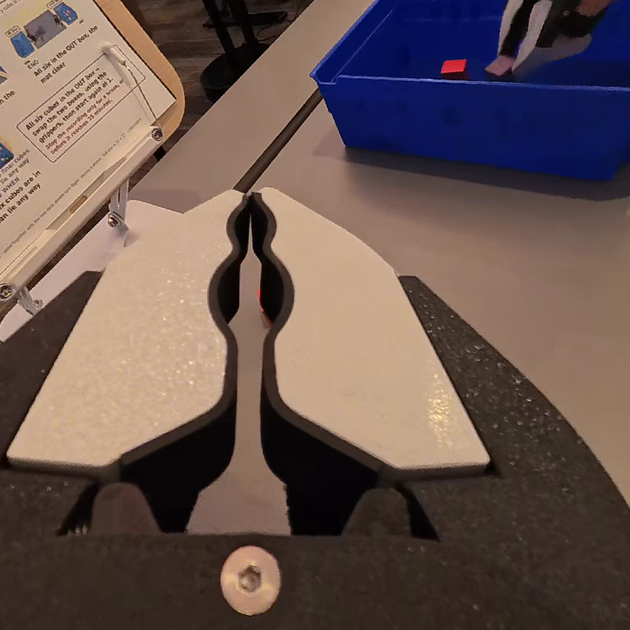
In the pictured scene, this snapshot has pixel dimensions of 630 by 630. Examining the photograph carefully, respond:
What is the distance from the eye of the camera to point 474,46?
1.934 feet

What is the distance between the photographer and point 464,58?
60.5 cm

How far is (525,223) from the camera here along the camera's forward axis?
0.450m

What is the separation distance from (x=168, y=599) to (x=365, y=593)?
1.9cm

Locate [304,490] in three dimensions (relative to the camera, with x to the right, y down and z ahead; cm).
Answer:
(-0.2, 2.4, 8.0)

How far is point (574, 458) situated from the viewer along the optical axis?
0.074m

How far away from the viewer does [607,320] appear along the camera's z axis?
0.388m

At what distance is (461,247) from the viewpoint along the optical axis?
45.3 centimetres

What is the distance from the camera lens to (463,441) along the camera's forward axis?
74mm

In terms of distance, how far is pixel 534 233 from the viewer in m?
0.443

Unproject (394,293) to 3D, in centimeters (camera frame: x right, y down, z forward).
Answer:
(1.4, -0.5, 9.5)

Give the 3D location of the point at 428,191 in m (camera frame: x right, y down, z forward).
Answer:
(0.108, -0.127, 0.500)

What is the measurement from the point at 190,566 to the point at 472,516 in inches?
1.29

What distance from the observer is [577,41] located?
0.462 m
